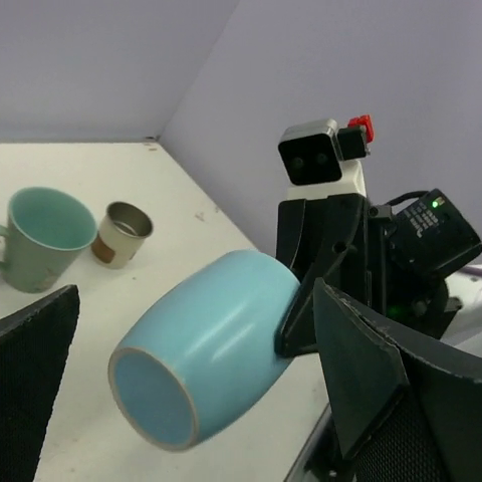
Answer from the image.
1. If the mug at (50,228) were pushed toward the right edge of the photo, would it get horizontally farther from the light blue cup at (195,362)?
no
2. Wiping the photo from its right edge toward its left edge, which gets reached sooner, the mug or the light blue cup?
the light blue cup
